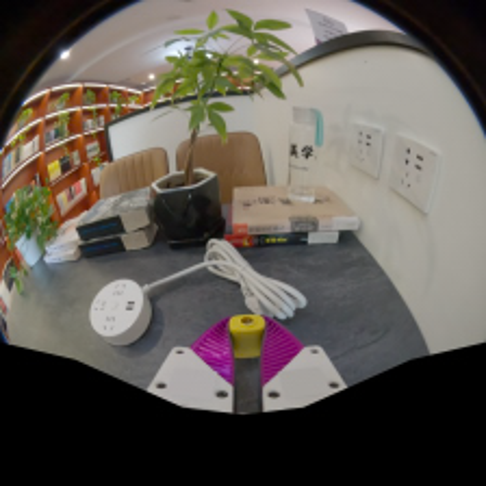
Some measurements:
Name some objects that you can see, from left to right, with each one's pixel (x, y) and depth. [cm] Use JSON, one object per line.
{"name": "round white power strip", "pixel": [120, 313], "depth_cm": 19.4}
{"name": "book", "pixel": [131, 211], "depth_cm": 30.8}
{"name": "brown chair", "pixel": [144, 168], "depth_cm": 74.2}
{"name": "book", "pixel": [144, 237], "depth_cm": 33.8}
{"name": "black plant pot", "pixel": [189, 215], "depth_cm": 30.5}
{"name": "brown chair", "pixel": [237, 161], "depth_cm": 83.6}
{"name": "book", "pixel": [257, 209], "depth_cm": 34.4}
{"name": "coiled white cable", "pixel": [263, 296], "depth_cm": 20.3}
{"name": "book", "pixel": [287, 237], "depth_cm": 32.1}
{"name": "white wall socket", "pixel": [367, 139], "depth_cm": 23.4}

